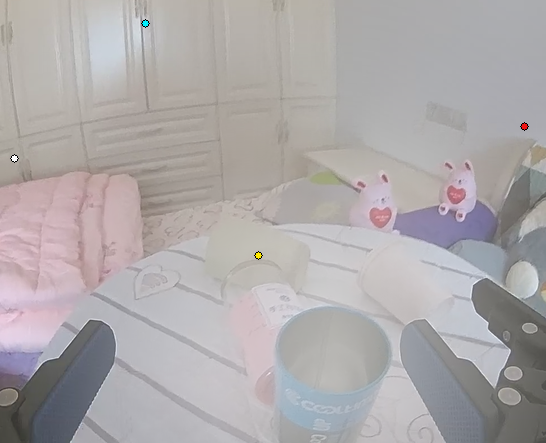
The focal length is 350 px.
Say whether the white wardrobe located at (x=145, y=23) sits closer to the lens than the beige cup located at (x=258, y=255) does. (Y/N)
N
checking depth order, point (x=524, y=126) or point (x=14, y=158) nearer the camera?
point (x=524, y=126)
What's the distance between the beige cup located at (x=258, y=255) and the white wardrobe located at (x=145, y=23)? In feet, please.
5.8
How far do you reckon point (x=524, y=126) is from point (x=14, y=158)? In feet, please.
8.0
